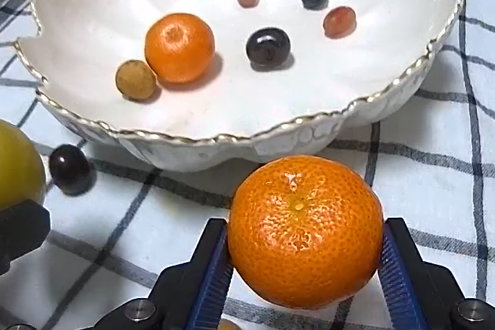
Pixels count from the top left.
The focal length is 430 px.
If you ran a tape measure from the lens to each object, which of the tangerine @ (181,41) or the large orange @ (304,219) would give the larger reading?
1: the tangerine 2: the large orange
1
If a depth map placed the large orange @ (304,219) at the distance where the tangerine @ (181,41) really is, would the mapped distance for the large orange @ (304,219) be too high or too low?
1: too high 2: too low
1
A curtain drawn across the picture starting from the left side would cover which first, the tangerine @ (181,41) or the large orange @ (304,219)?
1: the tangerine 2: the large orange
1
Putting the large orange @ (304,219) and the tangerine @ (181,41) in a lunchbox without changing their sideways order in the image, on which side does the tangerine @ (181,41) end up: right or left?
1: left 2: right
1
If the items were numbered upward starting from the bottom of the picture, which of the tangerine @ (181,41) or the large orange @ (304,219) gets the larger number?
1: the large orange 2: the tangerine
2
